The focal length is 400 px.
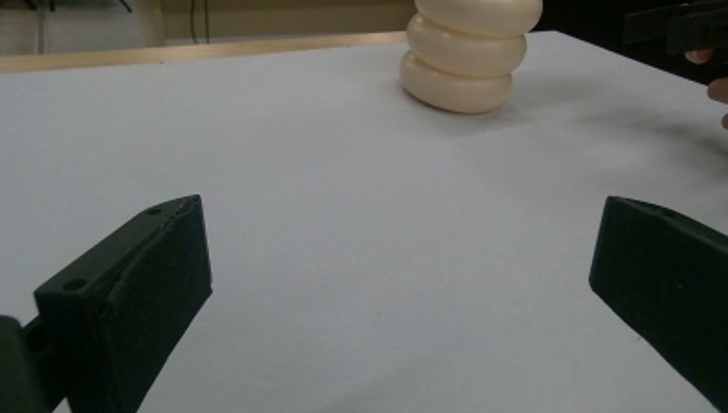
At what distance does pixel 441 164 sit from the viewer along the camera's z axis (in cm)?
28.0

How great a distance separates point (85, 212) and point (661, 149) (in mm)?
430

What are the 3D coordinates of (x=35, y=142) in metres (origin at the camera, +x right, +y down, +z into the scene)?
(-0.200, -0.039, 0.237)

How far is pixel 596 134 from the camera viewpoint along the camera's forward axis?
0.353m

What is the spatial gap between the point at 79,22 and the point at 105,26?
157 mm

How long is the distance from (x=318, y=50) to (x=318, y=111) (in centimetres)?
14.4

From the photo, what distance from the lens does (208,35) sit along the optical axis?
140.8cm

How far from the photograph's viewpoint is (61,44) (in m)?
2.091

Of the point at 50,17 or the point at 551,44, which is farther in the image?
the point at 50,17

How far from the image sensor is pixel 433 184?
0.261 metres

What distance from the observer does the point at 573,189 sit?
278 millimetres

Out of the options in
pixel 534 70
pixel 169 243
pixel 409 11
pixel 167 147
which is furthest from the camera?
pixel 409 11

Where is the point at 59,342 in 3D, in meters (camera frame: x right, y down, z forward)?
(-0.046, 0.020, 0.059)

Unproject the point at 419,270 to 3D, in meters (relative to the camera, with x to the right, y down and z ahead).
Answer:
(0.027, 0.032, 0.200)

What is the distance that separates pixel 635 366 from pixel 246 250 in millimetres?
182

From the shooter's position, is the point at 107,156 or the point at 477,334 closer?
the point at 477,334

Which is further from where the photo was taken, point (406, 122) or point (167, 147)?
point (406, 122)

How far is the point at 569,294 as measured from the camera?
200mm

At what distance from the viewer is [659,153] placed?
34.0 centimetres

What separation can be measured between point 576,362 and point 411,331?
0.235ft

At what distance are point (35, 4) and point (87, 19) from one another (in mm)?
451

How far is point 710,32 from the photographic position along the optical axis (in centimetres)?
28.3

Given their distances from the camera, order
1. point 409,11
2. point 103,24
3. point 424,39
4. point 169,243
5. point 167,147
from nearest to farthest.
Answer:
point 169,243 < point 167,147 < point 424,39 < point 409,11 < point 103,24
